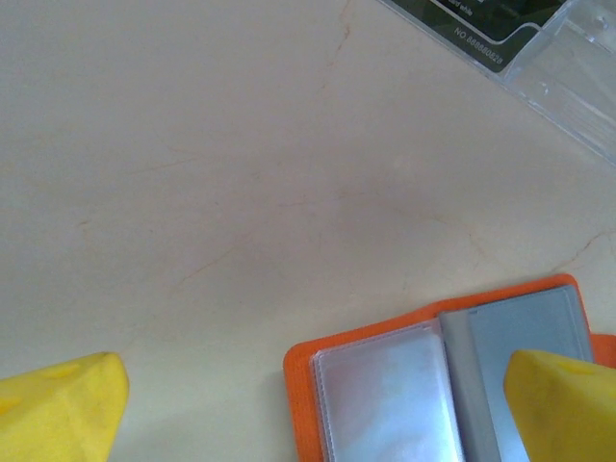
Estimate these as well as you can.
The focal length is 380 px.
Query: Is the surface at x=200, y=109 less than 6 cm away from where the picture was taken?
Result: no
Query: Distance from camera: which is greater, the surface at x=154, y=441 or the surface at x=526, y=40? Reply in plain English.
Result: The surface at x=526, y=40 is deeper.
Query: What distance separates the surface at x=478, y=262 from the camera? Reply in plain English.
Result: The depth is 17.1 cm.
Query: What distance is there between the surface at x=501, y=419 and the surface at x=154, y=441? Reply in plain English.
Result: Somewhere around 14.3 cm.
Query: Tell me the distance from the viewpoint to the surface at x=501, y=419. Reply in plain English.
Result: Somewhere near 16.1 cm.
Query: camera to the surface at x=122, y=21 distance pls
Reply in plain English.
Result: About 16.1 cm.
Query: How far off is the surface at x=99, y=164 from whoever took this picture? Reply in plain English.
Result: 15.2 cm from the camera.
